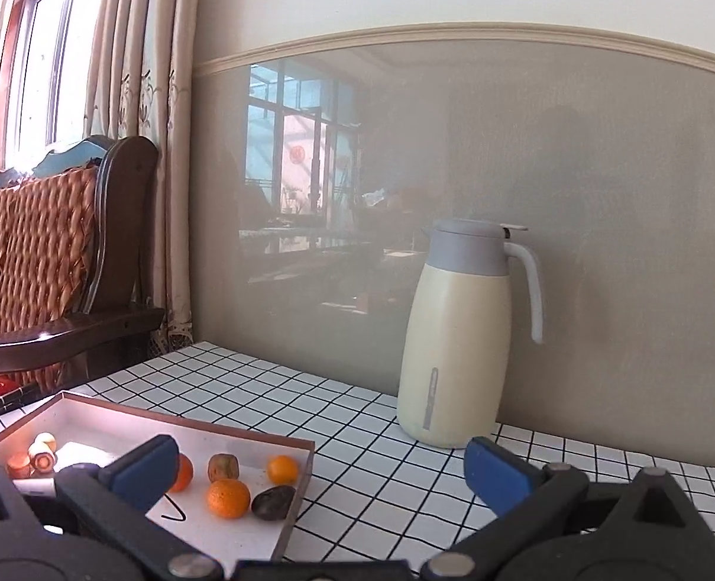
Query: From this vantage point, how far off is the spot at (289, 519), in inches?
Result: 12.8 inches or so.
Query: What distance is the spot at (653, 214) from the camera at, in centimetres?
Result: It's 49.0 centimetres away.
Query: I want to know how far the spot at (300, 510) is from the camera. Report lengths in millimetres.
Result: About 388 millimetres from the camera.
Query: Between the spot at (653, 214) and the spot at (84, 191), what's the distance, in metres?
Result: They're about 0.965 metres apart.
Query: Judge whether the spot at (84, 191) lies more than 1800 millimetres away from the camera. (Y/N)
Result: N
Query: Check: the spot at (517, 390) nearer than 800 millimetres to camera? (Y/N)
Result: Y
